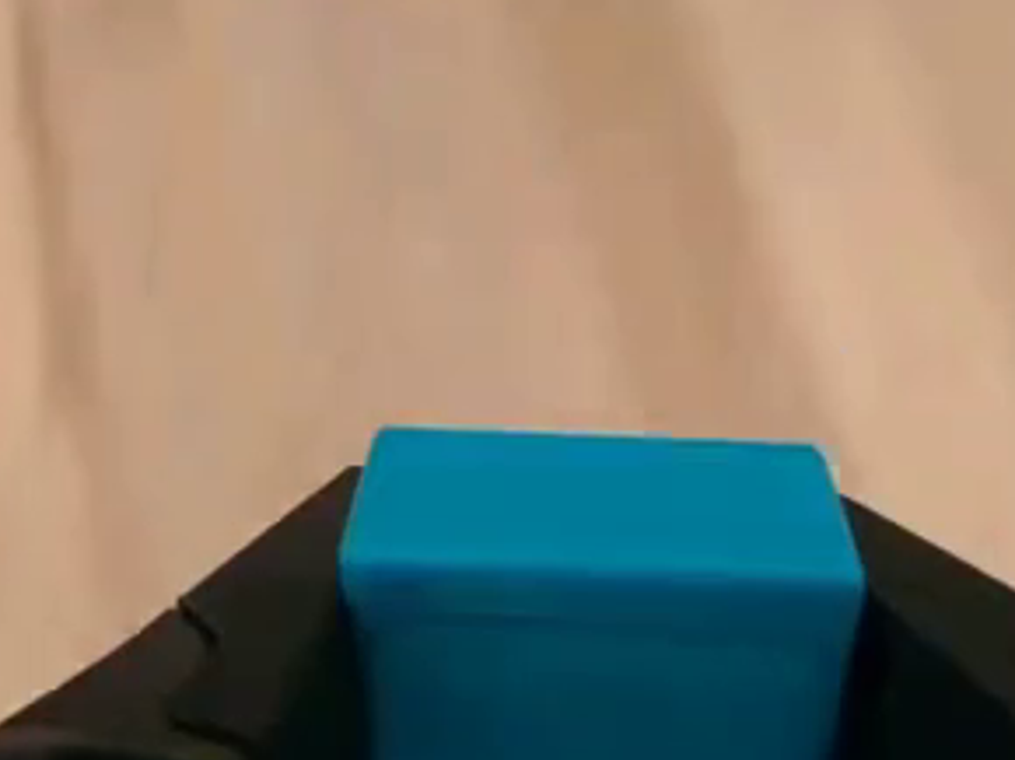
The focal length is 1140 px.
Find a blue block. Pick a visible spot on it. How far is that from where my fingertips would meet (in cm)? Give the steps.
Where the fingertips would meet: pixel (563, 513), depth ≈ 10.9 cm
Blue block: pixel (600, 586), depth ≈ 7.6 cm
Forward = object depth - fingertip depth = 7.6 - 10.9 = -3.3 cm
Right of the fingertips ≈ -0.1 cm
Down from the fingertips ≈ -0.1 cm
Total distance = √(forward² + right² + down²) = √((-3.3)² + (-0.1)² + (-0.1)²) = 3.3 cm
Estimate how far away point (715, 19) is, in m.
0.318
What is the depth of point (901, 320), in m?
0.284
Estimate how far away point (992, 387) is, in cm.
27.6
